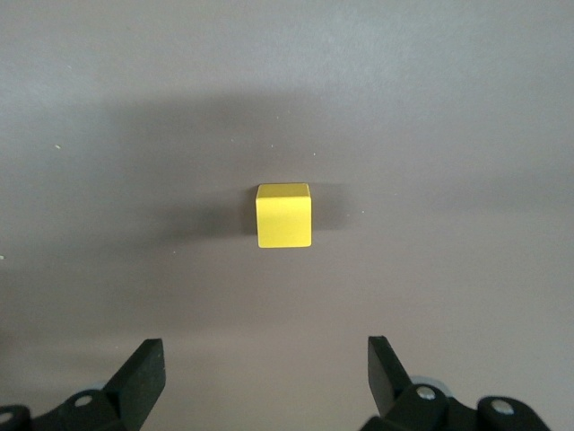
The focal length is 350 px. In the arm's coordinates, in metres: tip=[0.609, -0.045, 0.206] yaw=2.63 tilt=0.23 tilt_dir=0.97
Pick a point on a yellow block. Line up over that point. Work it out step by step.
Yellow block: at (282, 204)
Spot straight below the gripper: (279, 220)
Error right in the image ≈ 0.004 m
Error up in the image ≈ 0.016 m
Image right, in the arm's axes = (cos(yaw), sin(yaw)) = (cos(2.63), sin(2.63)) = (-0.872, 0.490)
Image up, in the arm's axes = (-sin(yaw), cos(yaw)) = (-0.490, -0.872)
Move = error right × image right + error up × image up = 0.004 × (-0.872, 0.490) + 0.016 × (-0.490, -0.872) = (-0.011, -0.012) m
Goal = tip + move = (0.609, -0.045) + (-0.011, -0.012) = (0.598, -0.057) m
Distance to move = √((-0.011)² + (-0.012)²) = 0.016 m
Lined up to begin with (within 0.02 m)? 0.016 < 0.02, so yes
